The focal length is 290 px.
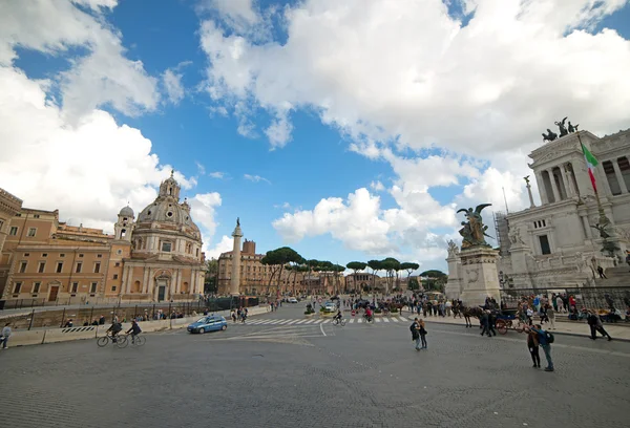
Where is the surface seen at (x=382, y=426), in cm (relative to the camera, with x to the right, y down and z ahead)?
(128, 402, 540)

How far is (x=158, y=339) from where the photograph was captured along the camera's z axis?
19375 mm

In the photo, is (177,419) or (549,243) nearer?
(177,419)

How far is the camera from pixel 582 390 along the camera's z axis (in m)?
6.79

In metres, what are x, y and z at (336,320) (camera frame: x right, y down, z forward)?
(1.82, 9.01, 24.14)

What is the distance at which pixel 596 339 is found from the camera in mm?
12570

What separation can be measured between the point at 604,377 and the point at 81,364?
58.1ft

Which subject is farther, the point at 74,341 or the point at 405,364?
the point at 74,341

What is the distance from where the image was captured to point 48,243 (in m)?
49.6

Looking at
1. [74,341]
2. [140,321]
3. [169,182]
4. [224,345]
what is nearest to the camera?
[224,345]

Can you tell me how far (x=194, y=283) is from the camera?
2511 inches

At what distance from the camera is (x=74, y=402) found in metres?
7.08

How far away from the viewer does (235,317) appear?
3203 centimetres

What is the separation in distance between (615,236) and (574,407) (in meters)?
33.6

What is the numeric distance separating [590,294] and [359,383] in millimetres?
20067

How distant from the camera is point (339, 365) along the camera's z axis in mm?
10164

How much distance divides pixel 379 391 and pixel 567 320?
17.9 meters

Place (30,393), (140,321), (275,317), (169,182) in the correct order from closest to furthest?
1. (30,393)
2. (140,321)
3. (275,317)
4. (169,182)

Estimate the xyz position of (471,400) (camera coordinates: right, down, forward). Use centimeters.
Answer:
(358, 425, 652)

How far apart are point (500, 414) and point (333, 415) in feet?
11.0

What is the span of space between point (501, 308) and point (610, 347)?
6575 millimetres

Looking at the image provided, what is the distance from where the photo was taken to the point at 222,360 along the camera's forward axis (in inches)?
461

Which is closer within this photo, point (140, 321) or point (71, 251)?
point (140, 321)
